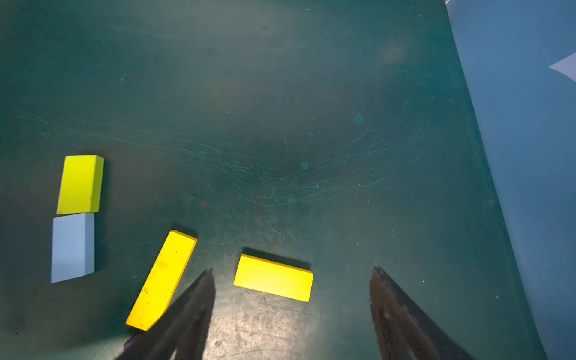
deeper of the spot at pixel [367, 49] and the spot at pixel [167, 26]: the spot at pixel [367, 49]
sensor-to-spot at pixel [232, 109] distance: 0.294 m
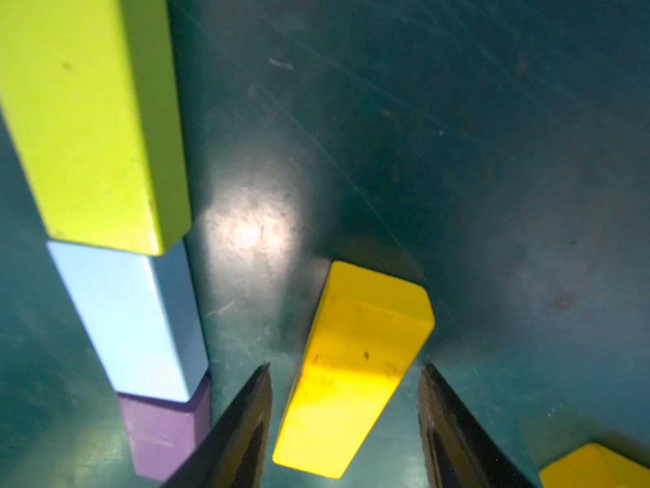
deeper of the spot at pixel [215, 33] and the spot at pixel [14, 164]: the spot at pixel [14, 164]
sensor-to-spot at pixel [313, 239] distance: 0.081 m
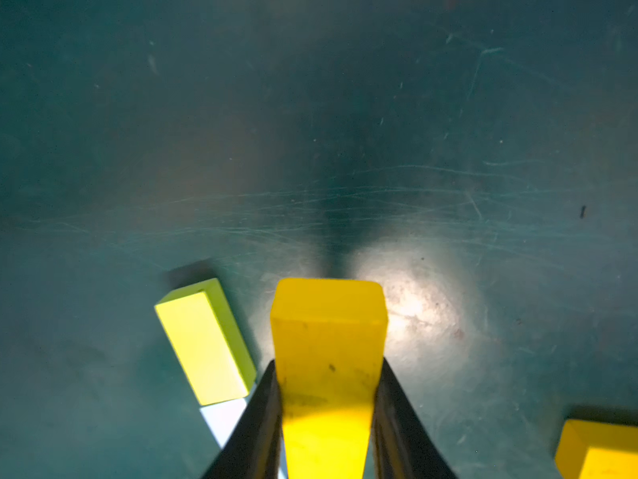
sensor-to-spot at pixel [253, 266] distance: 0.141 m
